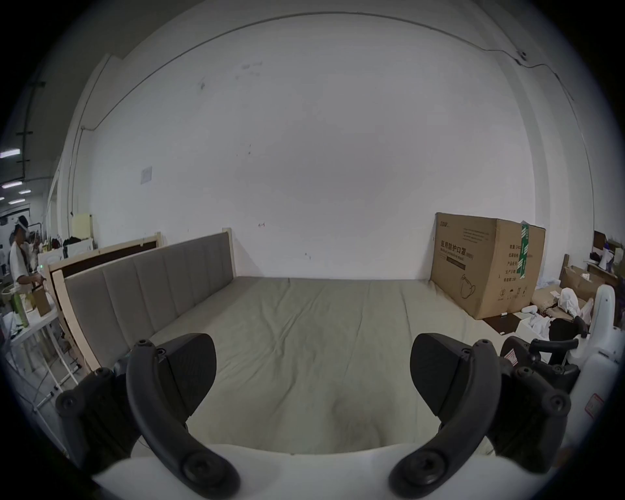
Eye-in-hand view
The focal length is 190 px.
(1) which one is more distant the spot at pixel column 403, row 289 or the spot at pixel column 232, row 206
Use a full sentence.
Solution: Depth comparison of the spot at pixel column 403, row 289 and the spot at pixel column 232, row 206: the farther is the spot at pixel column 232, row 206.
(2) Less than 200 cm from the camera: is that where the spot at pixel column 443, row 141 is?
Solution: yes
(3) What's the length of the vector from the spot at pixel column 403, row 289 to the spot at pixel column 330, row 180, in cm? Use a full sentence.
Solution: The straight-line distance between the spot at pixel column 403, row 289 and the spot at pixel column 330, row 180 is 84.6 cm.
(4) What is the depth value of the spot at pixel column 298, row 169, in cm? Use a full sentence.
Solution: The depth of the spot at pixel column 298, row 169 is 117.5 cm.
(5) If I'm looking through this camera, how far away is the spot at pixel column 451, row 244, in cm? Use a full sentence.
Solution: From where the picture was taken, the spot at pixel column 451, row 244 is about 93.5 cm away.
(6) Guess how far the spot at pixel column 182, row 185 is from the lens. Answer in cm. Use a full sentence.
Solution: In this image, the depth of the spot at pixel column 182, row 185 is roughly 128.5 cm.
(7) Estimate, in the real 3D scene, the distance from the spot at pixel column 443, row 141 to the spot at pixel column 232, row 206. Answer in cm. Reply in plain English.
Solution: Straight-line distance, the spot at pixel column 443, row 141 to the spot at pixel column 232, row 206: 165.4 cm.
